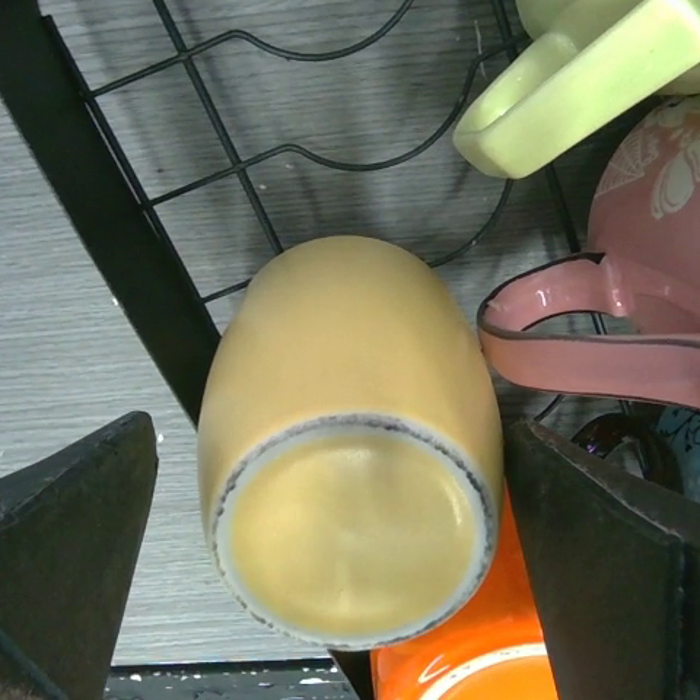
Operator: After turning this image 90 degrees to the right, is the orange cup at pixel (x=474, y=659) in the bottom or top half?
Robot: Bottom.
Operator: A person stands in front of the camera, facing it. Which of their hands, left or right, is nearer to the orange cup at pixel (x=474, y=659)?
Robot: Left.
